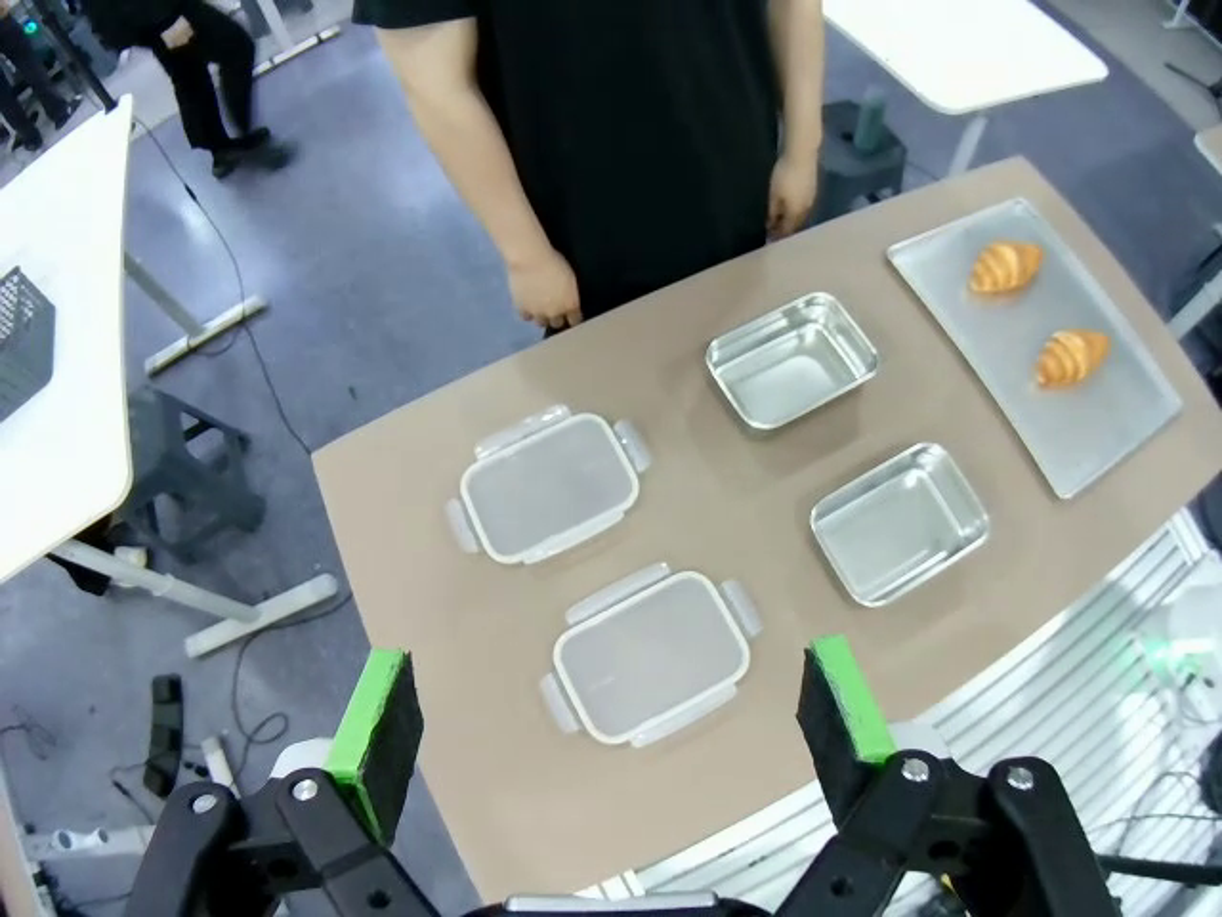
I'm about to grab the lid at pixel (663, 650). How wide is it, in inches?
7.5 in
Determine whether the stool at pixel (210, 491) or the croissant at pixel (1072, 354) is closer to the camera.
The croissant
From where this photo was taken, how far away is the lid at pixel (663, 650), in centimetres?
71.0 cm
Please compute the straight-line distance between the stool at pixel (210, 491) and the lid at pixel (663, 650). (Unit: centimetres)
137.1 cm
